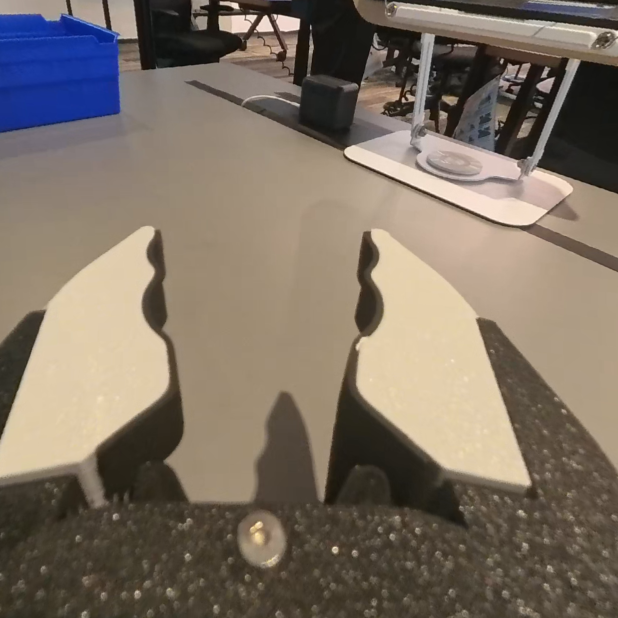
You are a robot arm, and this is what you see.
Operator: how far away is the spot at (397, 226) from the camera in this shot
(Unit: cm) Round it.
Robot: roughly 38 centimeters
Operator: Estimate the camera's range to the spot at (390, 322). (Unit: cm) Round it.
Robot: roughly 9 centimeters
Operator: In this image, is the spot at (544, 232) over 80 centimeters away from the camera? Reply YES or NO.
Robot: NO
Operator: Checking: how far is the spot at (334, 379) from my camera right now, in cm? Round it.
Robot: roughly 24 centimeters
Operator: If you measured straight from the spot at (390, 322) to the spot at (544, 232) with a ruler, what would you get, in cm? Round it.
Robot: roughly 38 centimeters
